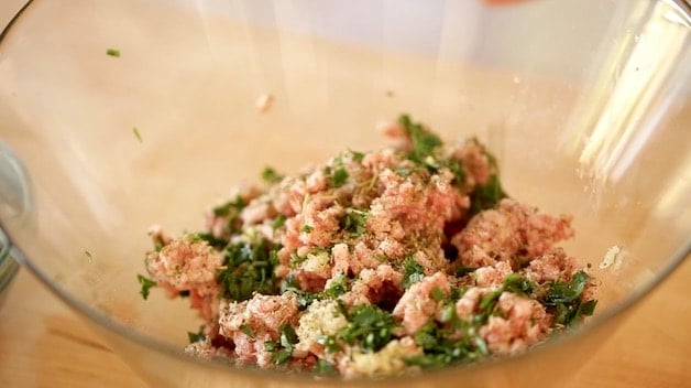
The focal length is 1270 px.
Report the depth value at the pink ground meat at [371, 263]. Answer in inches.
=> About 15.5 in.
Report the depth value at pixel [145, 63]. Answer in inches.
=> About 19.1 in.
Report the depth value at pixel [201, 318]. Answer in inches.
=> About 17.2 in.
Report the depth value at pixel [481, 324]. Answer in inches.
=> About 13.8 in.
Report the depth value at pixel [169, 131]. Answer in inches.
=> About 19.8 in.
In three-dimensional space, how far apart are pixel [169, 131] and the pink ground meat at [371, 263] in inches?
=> About 5.5 in.
